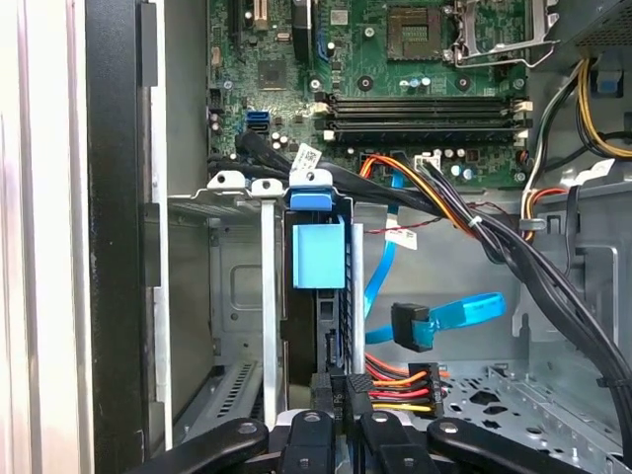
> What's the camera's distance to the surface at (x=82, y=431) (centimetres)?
32.1 cm
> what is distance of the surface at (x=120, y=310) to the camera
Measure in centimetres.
14.2 cm
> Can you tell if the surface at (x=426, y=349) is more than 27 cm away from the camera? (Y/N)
N
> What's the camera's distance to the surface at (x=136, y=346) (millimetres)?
143 mm
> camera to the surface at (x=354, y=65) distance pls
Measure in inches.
11.8 in
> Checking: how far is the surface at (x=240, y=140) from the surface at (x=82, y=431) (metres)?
0.273 m
